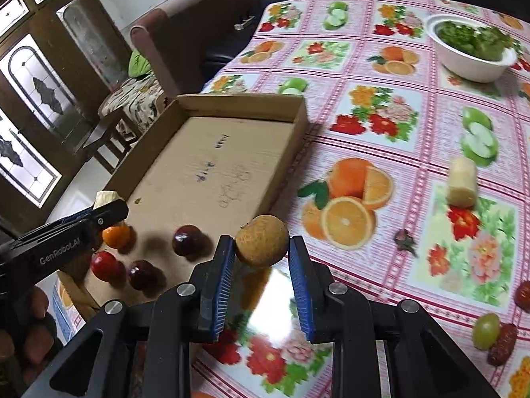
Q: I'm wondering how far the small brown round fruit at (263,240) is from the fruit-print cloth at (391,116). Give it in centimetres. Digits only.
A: 21.1
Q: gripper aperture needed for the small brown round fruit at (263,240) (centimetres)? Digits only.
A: 2.8
